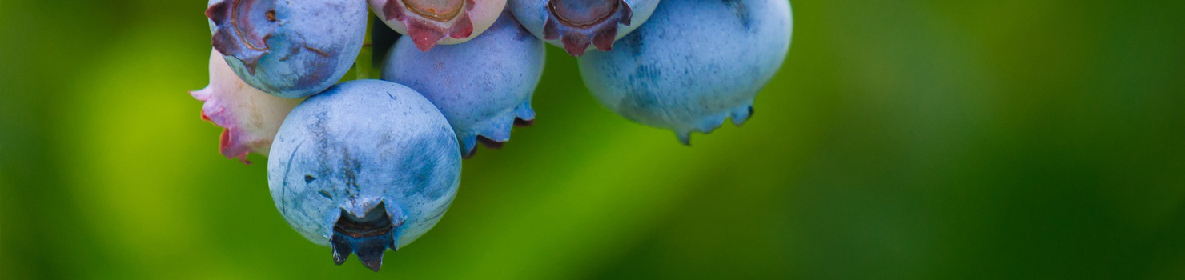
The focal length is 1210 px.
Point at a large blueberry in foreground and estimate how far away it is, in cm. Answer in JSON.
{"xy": [365, 167], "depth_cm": 9.1}
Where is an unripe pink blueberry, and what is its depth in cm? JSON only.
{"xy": [241, 112], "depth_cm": 10.2}
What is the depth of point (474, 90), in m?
0.099
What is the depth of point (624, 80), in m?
0.108
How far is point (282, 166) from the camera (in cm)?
9.3
